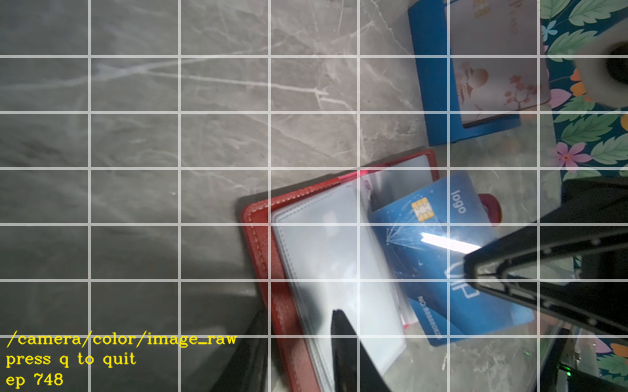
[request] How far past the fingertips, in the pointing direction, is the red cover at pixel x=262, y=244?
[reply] about 1.7 centimeters
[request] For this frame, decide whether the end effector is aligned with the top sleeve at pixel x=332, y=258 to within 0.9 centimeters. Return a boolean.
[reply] false
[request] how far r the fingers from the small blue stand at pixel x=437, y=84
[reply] about 19.1 centimeters
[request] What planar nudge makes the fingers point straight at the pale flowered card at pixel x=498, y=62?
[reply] right: 14.7 centimeters; up: 9.9 centimeters
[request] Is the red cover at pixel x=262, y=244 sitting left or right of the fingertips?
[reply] left
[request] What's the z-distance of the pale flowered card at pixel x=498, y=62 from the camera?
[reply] about 16.0 centimeters
